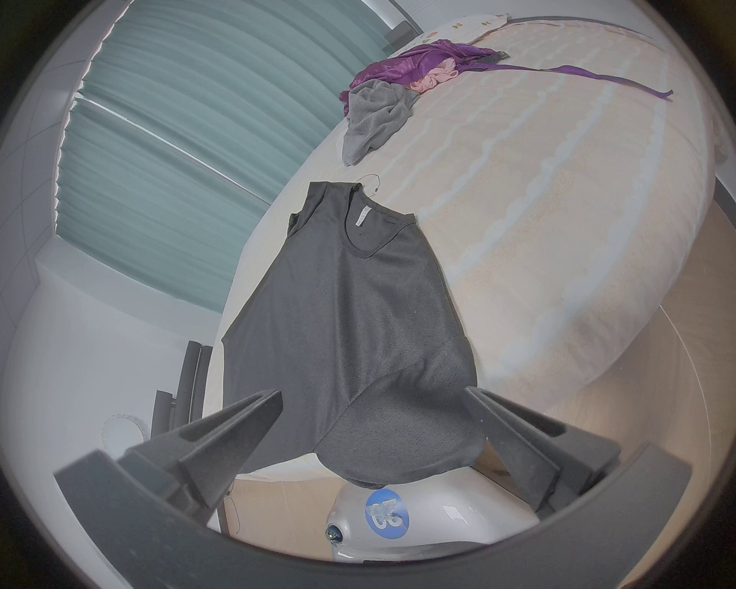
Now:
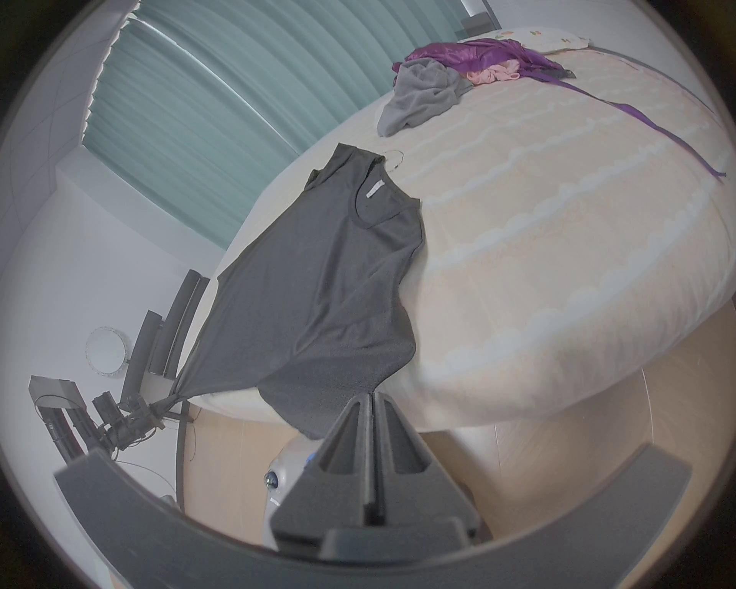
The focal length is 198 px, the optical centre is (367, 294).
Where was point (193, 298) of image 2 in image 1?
[199, 369]
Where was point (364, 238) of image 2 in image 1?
[370, 266]
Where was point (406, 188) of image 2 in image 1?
[395, 207]
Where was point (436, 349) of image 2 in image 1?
[487, 353]
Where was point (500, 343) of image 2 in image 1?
[546, 325]
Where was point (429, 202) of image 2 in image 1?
[424, 213]
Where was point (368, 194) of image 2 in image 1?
[358, 223]
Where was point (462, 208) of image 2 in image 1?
[459, 210]
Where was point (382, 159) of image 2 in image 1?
[359, 186]
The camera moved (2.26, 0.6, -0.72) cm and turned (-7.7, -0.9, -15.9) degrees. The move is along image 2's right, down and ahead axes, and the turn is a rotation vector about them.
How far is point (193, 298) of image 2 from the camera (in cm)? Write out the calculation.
Match in image 1: (199, 369)
Lens distortion: too large to triangulate
Depth ~ 174.0 cm
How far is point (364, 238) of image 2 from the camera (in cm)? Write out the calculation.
Match in image 1: (370, 266)
Lens distortion: small
Without the rotation = (370, 266) rotated by (7.7, 0.9, 15.9) degrees = (385, 241)
Shift in x = 385 - 364 = 21 px
Pixels from centre = 385 - 367 = 18 px
Depth = (focal length * move right - pixels from centre * move ahead) / shift = (198 * 2.26 - 18 * (-0.72)) / 21 = (447.48 - (-12.96)) / 21 = 460.44 / 21 = 21.9 cm
